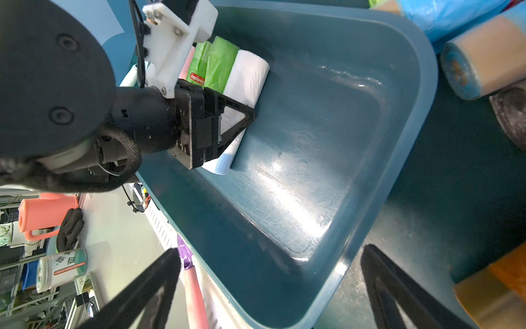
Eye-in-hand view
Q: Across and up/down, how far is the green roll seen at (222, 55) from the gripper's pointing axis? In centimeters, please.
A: Left: 6.0 centimeters, then up: 9.1 centimeters.
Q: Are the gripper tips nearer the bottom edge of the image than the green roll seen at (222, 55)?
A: Yes.
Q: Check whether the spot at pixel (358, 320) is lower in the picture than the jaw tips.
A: Yes.
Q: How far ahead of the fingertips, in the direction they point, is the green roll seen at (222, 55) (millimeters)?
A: Approx. 212 millimeters.
